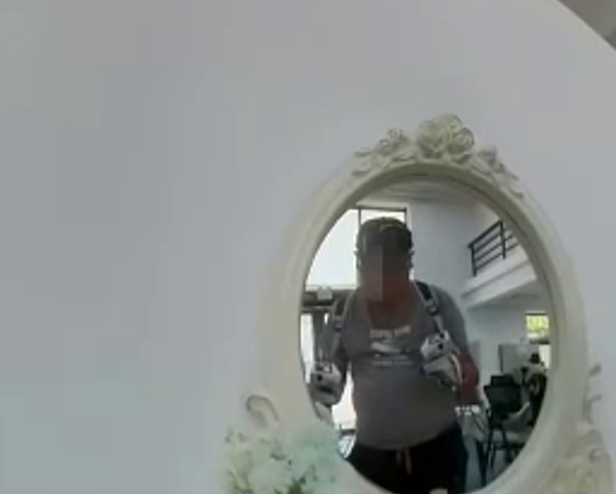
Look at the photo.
Compute the norm of the vector from the surface at x=362, y=266 to the surface at x=477, y=249. [centimeters] Reply in plain English. Answer: About 22.6 centimetres apart.
Compute the norm of the vector from the surface at x=217, y=420 to the surface at x=381, y=309. [centimeters] Reply in plain English. Answer: About 30.8 centimetres apart.
Compute the norm of the vector from the surface at x=463, y=478 to the surface at x=547, y=369. [centimeters] Reply in plain English. Answer: About 27.0 centimetres apart.
With the surface at x=463, y=478 as zero, what's the depth of the surface at x=208, y=102? [centimeters] Reply in plain English. Answer: Around 20.5 centimetres, I think.
How far is the surface at x=362, y=266 from where the picture was taken? [centimeters] Reply in plain English. Answer: Close to 62.9 centimetres.
i need the depth for the surface at x=381, y=309
[centimeters] Reply in plain English. Answer: Roughly 61.5 centimetres from the viewpoint.
Is distance camera to the surface at x=477, y=249 smaller than 40 centimetres? Answer: no
Need depth of the surface at x=547, y=369 from the camera. [centimeters] Reply in plain English. Answer: The surface at x=547, y=369 sits about 54.9 centimetres away.
